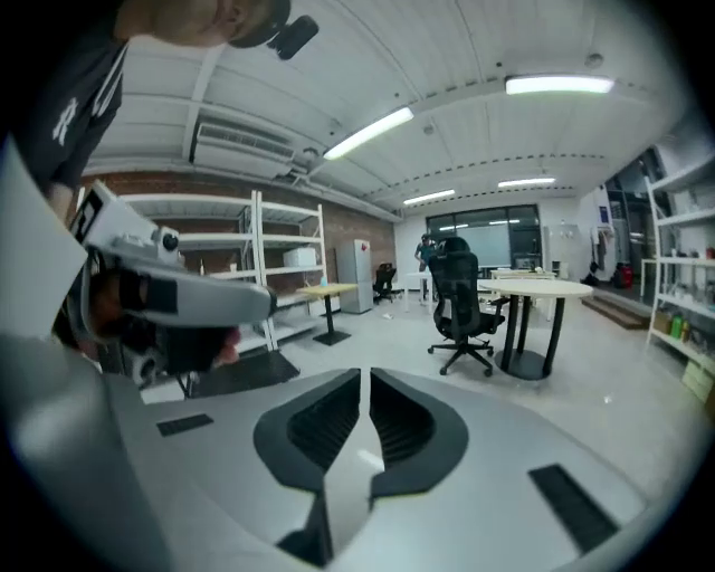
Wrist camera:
The estimated depth of point (362,135) from the camera is 162 centimetres.
From the viewpoint of this photo, point (385,270) is 407 centimetres away.
The range from the camera to point (280,374) is 121 centimetres.
Of the two, point (364,267) and point (374,344), the farther is point (364,267).
The depth of point (306,276) is 323 centimetres.
Point (385,270) lies at a distance from point (364,267) of about 66 centimetres.
